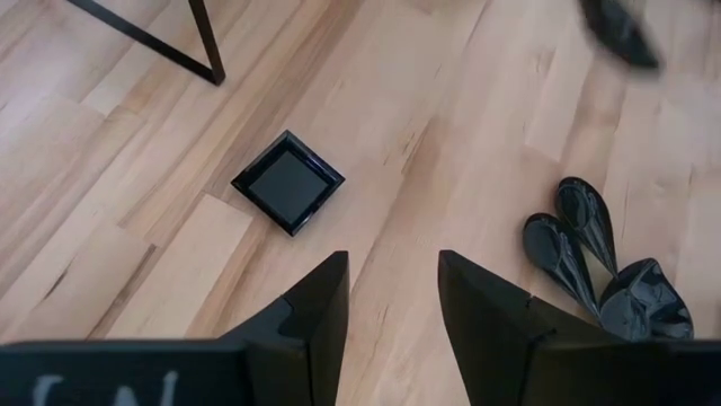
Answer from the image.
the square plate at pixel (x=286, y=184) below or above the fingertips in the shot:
above
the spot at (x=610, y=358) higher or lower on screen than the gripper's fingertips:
lower
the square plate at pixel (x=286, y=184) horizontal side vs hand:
left
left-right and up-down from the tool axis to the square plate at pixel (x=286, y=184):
left 2.8in; down 1.0in
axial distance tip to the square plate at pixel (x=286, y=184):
7.1in
